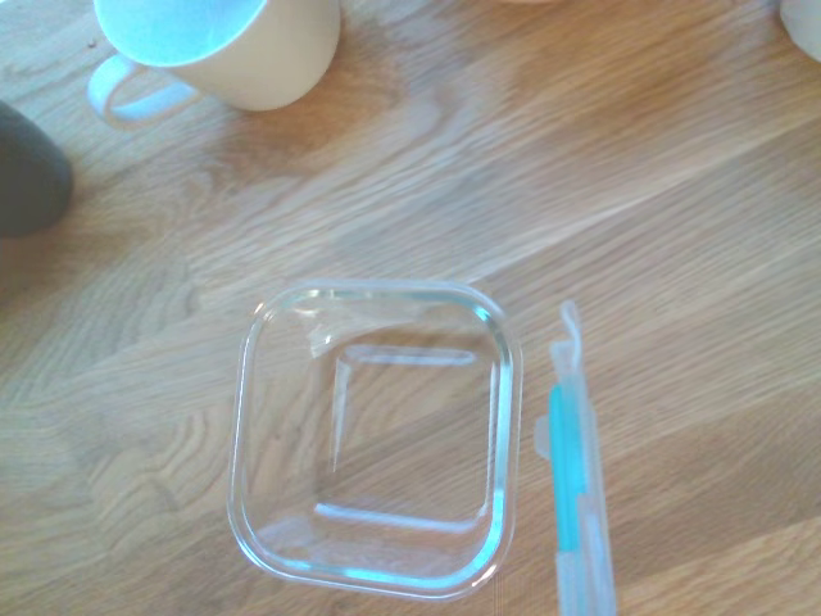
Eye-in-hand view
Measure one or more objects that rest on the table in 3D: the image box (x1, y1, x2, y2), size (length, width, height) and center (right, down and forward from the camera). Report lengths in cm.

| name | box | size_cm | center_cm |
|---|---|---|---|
| clear glass container | [228, 281, 522, 599] | [15.0, 14.2, 4.2] | [-2.7, 5.5, 36.9] |

